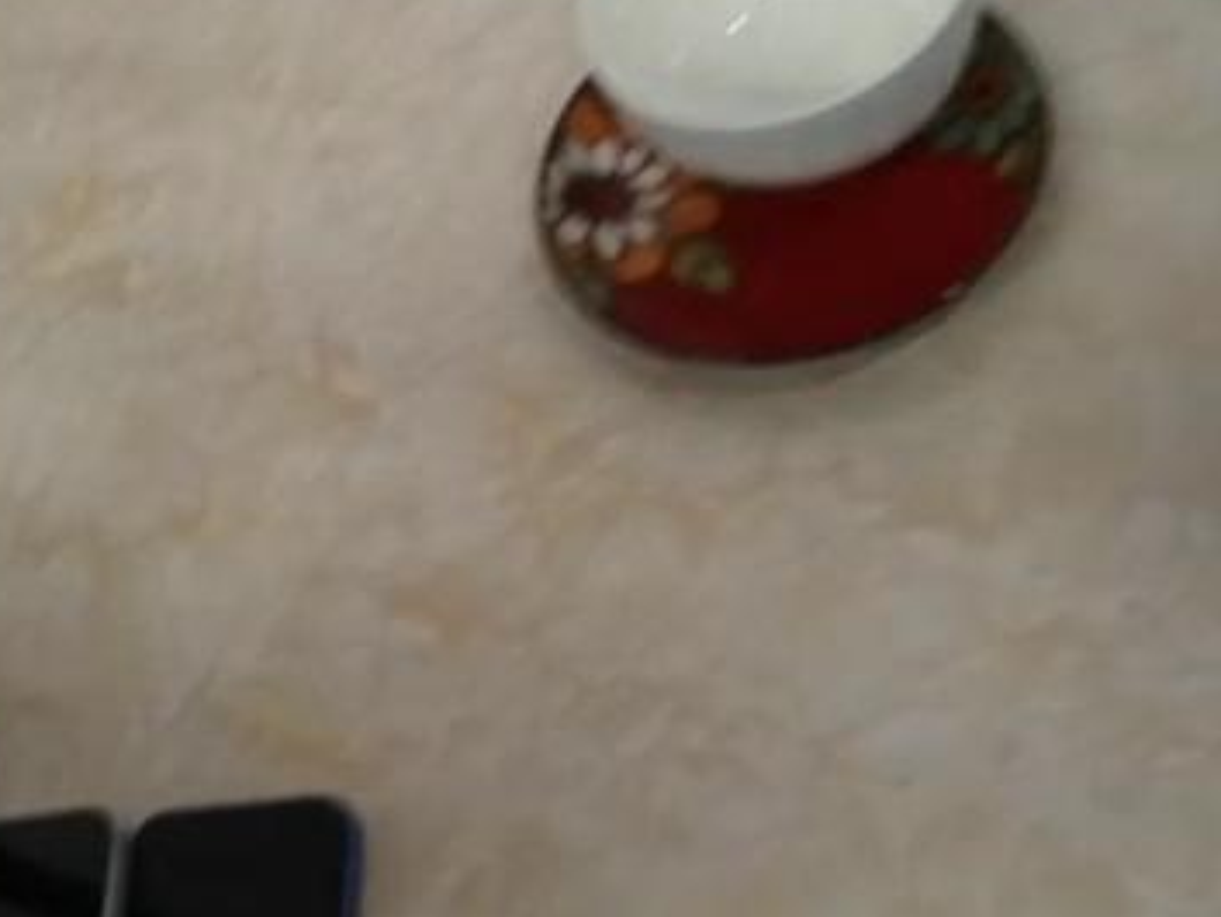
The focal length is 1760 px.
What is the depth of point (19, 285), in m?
0.648
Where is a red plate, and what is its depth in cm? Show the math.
Location: (707, 271)
Edge pixels: (545, 246), (1047, 160)
Size in pixels = √((1047 − 545)² + (246 − 160)²) = 509 px
Real size ≈ 15.3 cm
Distance from the camera = focal length × real size ÷ size in pixels = 1760 × 15.3 ÷ 509 = 52.9 cm
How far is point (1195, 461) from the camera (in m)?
0.443
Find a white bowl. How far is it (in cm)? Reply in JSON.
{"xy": [776, 8], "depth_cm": 54.3}
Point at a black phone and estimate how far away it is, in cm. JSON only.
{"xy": [240, 894], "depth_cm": 45.4}
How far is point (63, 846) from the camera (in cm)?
48.0
